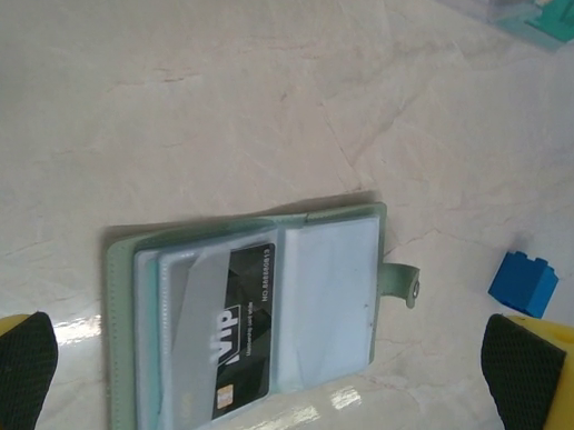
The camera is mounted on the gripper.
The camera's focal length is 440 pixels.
- How much further along its pointing direction must the tool tip go to reach the level of the black card?
- 89 mm
- Give me the fingertip distance to the sage-green folding card holder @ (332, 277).
- 146 mm
- lateral offset of the black card from the gripper fingers?
- 10 mm to the left
